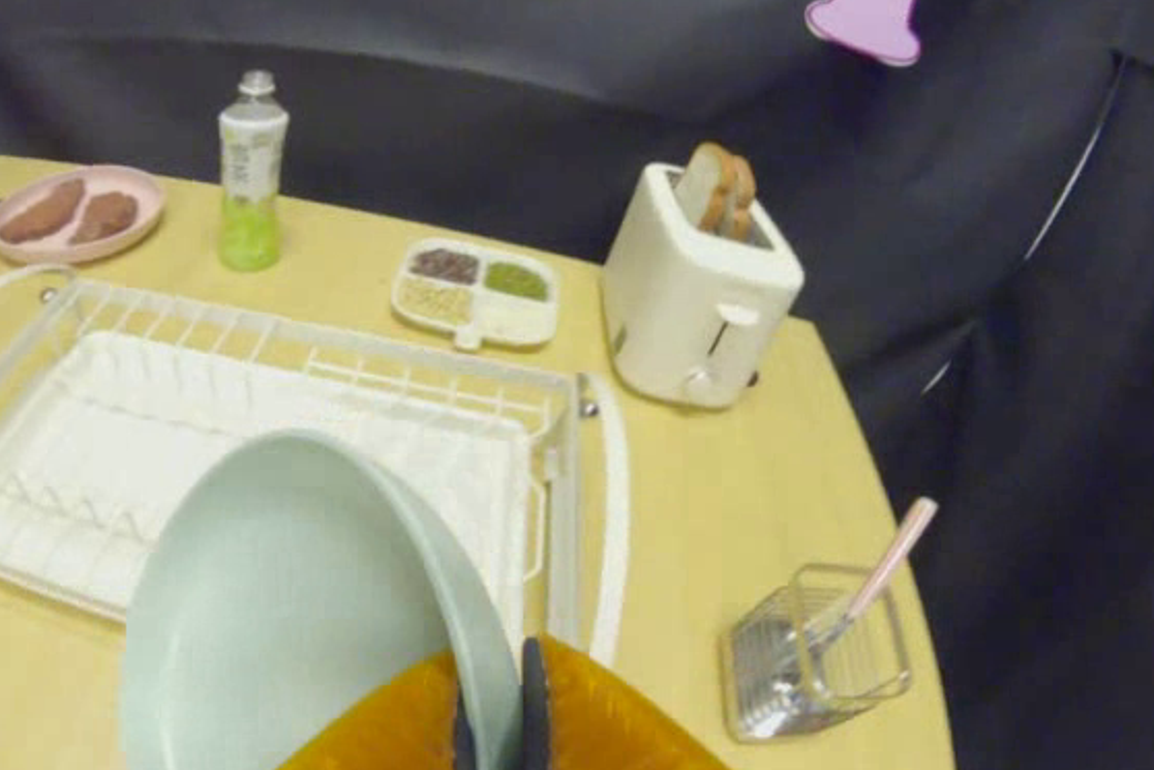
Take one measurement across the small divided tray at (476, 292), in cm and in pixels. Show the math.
Actual size ≈ 17.2 cm
Opposite edges: (395, 277), (557, 320)
Size in pixels = √((557 - 395)² + (320 - 277)²) = 168 px
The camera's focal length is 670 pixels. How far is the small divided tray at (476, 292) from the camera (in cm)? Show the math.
Depth = focal length · actual size / size in pixels = 670 · 17.2 / 168 = 68.6 cm
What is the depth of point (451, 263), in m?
0.715
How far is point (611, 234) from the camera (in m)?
0.837
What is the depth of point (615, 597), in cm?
43.0
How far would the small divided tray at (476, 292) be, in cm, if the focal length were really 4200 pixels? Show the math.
Depth = focal length · actual size / size in pixels = 4200 · 17.2 / 168 = 430.0 cm
